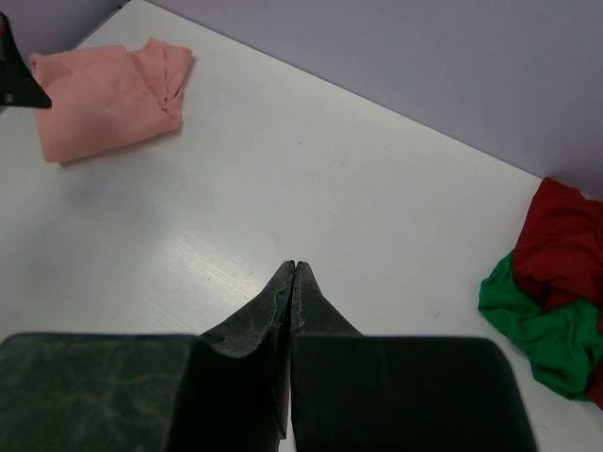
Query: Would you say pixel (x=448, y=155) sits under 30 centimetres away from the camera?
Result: No
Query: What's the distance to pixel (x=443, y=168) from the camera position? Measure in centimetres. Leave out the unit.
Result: 61.8
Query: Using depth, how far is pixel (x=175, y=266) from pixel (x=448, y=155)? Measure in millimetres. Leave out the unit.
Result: 475
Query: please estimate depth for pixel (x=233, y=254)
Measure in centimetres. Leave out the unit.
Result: 55.4
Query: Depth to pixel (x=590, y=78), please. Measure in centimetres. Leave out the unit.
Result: 44.4
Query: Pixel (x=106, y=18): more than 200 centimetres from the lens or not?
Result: No
